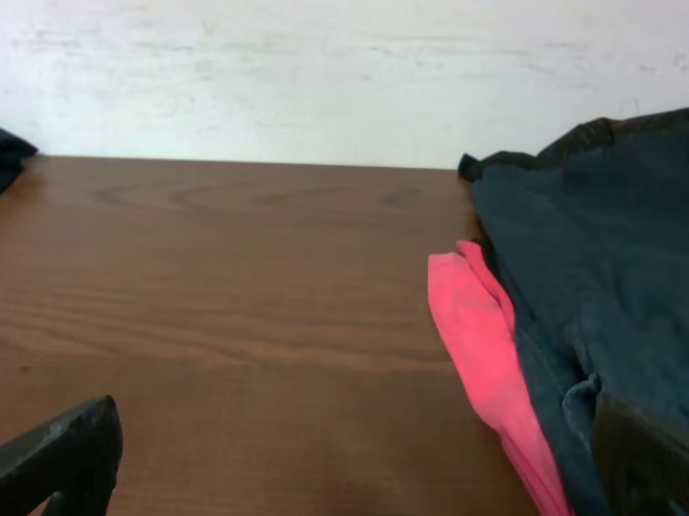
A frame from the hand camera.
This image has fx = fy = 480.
> Need the camera-distance difference: the surface at (354, 251) minus the surface at (101, 364).
~11.7 cm
> Tell me how much more distant the surface at (660, 387) is than the surface at (683, 488).
~19.0 cm
> How far from the camera would you say the surface at (39, 140) is?
~63.4 cm
> Judging from the image, how far is the surface at (354, 251) from the surface at (39, 140)?
~47.5 cm
> What distance is the surface at (74, 59) from the camera at?
~57.1 cm
> The surface at (117, 395) — depth?
~31.2 cm
